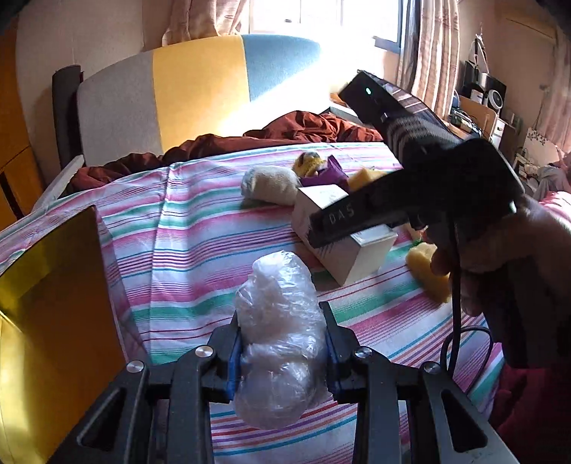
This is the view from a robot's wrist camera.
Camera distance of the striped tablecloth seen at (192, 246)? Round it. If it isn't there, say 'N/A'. 25 cm
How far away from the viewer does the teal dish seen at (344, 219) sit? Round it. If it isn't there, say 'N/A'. N/A
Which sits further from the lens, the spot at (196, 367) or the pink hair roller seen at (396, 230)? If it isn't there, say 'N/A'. N/A
